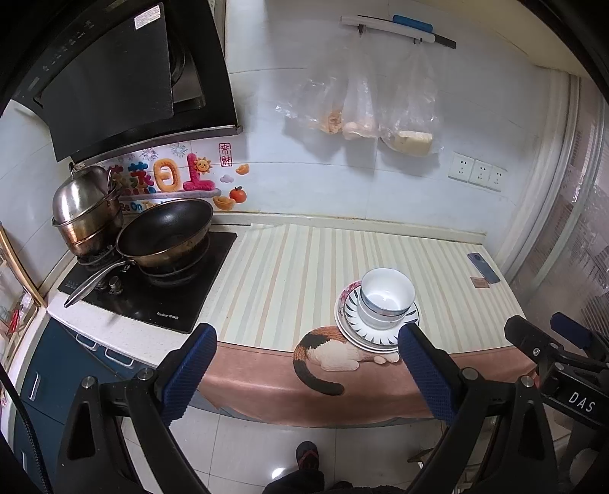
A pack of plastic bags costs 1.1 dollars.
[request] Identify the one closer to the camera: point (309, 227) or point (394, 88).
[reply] Point (394, 88).
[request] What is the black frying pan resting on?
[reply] The black stove
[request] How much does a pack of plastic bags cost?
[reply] A pack of plastic bags costs 1.1 dollars.
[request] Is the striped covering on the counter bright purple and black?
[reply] No, the striped covering is in pale cream and soft light tones.
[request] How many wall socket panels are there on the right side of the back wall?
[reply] Three
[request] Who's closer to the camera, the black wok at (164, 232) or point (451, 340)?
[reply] Point (451, 340).
